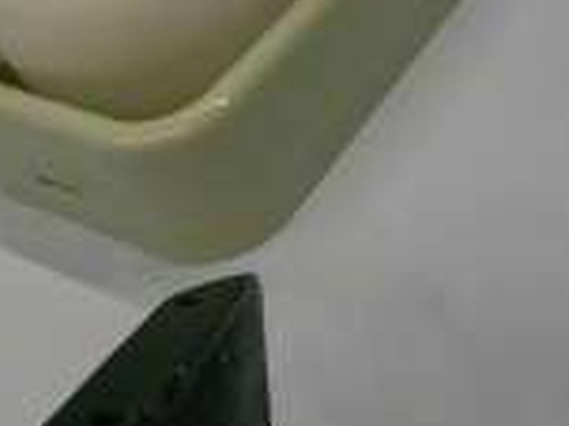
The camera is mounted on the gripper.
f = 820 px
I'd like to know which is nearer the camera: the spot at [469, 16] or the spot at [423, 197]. The spot at [423, 197] is nearer.
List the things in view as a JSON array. ["pale green container", "smooth off-white object", "dark gripper finger", "white surface"]
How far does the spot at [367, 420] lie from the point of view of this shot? The spot at [367, 420] sits about 5.7 inches away.
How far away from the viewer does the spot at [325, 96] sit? It's about 7.1 inches away.
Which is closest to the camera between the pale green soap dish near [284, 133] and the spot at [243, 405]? the spot at [243, 405]
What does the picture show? A pale green container with a smooth off-white object inside sits on a white surface, with a dark gripper finger near its corner.
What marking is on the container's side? A small dark brownish mark
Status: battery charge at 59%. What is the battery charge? The battery charge is 59%.
